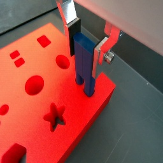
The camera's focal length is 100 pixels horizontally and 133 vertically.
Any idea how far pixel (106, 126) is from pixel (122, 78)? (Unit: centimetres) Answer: 11.5
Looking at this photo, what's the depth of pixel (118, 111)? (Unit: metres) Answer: 0.227
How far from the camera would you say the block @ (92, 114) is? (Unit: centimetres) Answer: 17.1
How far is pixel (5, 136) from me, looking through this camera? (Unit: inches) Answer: 5.8
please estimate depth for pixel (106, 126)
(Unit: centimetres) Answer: 21.1
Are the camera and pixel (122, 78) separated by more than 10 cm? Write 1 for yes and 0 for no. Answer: 1
